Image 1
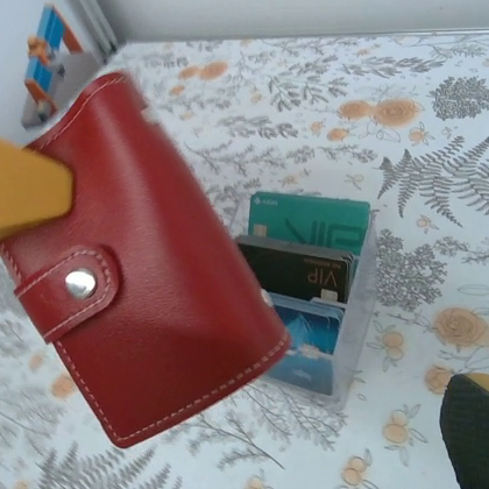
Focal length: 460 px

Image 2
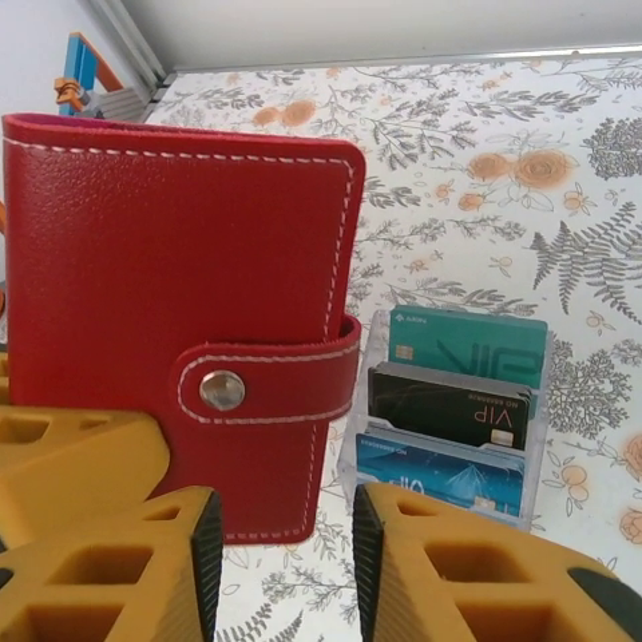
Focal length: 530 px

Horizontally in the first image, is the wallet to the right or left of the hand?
Left.

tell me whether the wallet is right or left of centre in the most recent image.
Left.

